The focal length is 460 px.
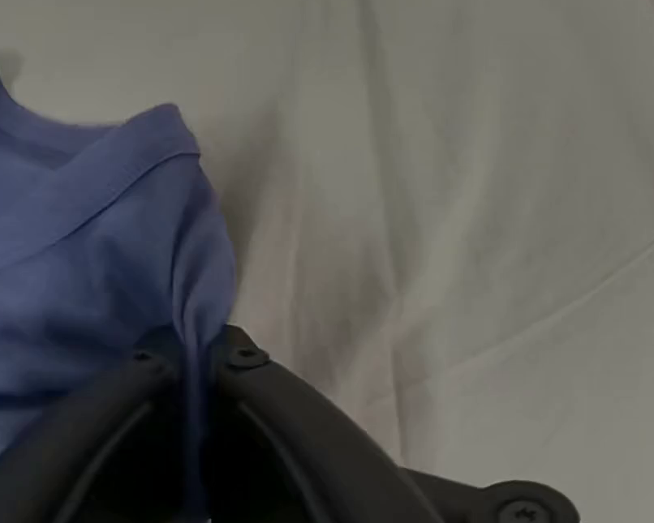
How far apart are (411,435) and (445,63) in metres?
0.151

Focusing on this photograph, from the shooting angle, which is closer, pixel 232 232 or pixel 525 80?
pixel 232 232

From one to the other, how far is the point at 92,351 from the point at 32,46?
133 mm

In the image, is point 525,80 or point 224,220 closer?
point 224,220

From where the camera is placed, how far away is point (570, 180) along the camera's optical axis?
18.7 centimetres

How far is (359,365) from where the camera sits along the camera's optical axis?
14.1cm

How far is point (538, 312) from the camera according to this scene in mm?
162

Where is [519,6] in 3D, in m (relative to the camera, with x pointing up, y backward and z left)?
(0.133, -0.227, -0.119)

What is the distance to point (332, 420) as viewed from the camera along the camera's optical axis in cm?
8.1

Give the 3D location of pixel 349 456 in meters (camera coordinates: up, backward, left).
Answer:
(-0.031, -0.072, -0.005)

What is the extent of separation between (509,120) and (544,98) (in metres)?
0.031

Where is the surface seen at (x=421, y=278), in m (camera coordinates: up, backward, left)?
(-0.006, -0.155, -0.031)

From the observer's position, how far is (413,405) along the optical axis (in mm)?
141

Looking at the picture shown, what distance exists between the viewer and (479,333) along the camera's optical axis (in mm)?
154

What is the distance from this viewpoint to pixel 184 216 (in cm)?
12.5

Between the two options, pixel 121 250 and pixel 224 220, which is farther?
pixel 224 220

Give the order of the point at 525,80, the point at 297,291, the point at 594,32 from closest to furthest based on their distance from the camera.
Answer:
the point at 297,291 → the point at 525,80 → the point at 594,32

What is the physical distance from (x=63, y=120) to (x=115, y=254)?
65mm

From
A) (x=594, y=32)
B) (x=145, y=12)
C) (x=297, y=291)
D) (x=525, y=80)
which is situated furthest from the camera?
(x=594, y=32)

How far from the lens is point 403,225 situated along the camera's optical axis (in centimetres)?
16.0

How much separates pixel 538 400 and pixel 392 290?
0.220ft

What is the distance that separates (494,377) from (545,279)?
0.140 ft

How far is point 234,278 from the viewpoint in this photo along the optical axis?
0.129 m
